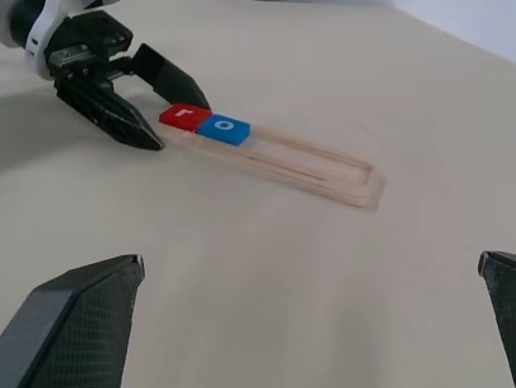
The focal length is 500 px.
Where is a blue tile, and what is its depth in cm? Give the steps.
Position in the image: (233, 132)
Opposite edges: (204, 122), (249, 137)
Size in pixels = sqrt((249 - 204)^2 + (137 - 122)^2) = 47 px
True size ≈ 3.7 cm
Distance from the camera = focal length * true size / size in pixels = 500 * 3.7 / 47 = 39.4 cm
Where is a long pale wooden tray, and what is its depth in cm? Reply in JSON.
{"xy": [338, 176], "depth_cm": 36.6}
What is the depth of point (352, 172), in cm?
37.2
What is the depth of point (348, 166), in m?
0.380
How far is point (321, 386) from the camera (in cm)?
21.2
